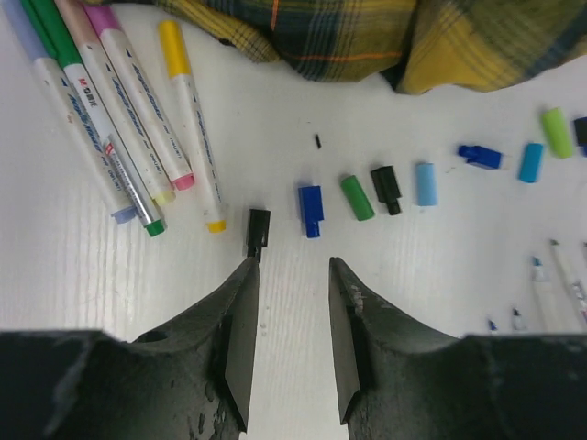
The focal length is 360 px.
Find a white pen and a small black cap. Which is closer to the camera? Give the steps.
White pen: at (68, 107), depth ~ 18.4 cm
Small black cap: at (383, 176), depth ~ 24.0 cm
Compare the depths: 18.4 < 24.0
Closer to the camera: white pen
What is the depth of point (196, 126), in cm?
20.4
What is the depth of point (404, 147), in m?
0.255
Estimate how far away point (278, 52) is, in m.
0.196
